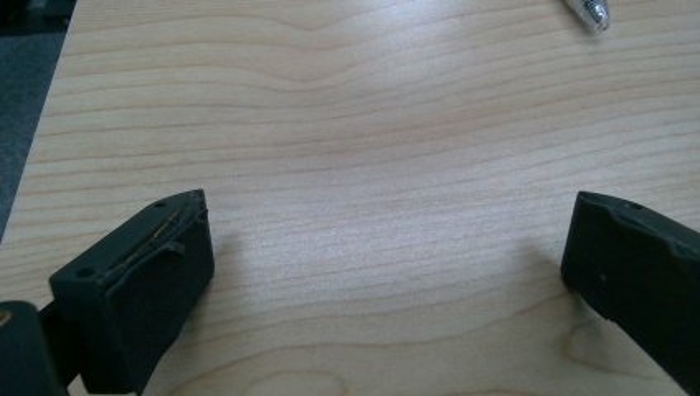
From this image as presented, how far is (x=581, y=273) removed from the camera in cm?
7.9

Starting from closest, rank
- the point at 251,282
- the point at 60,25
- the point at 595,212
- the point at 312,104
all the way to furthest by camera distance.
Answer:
the point at 595,212 < the point at 251,282 < the point at 312,104 < the point at 60,25

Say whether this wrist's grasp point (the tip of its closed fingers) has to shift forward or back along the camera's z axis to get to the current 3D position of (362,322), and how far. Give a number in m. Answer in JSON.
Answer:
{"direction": "back", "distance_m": 0.021}

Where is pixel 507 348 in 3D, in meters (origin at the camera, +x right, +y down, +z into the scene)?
(0.039, 0.037, 0.088)

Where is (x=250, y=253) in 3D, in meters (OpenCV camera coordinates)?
(-0.028, 0.015, 0.099)

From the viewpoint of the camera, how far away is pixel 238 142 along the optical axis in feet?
0.372

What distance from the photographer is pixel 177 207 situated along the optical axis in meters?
0.075

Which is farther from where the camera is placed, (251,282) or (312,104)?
(312,104)

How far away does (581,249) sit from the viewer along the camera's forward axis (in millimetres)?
78

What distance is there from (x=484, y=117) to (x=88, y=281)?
11.1 centimetres

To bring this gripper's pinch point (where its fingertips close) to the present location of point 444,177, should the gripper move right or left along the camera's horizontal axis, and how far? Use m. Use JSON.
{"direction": "right", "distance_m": 0.019}

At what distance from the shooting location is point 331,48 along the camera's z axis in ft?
0.422

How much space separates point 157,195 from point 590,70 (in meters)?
0.149

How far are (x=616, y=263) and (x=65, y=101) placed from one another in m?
0.164

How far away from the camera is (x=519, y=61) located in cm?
12.5

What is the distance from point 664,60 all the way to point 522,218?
85 millimetres

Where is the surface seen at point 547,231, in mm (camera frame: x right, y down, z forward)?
(55, 9, 100)

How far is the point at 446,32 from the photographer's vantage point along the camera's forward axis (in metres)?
0.132

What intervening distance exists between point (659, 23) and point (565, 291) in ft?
0.372

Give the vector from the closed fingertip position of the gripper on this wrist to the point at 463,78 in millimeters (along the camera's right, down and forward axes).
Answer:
(29, -43, 11)

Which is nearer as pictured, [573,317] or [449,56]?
[573,317]

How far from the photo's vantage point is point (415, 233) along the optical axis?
3.96 inches

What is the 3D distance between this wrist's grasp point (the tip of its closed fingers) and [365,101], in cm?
3.5

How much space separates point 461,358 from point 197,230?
0.069 metres

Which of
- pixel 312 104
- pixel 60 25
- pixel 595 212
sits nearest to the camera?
pixel 595 212

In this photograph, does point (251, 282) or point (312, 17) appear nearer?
point (251, 282)

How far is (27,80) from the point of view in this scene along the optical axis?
3.011 ft
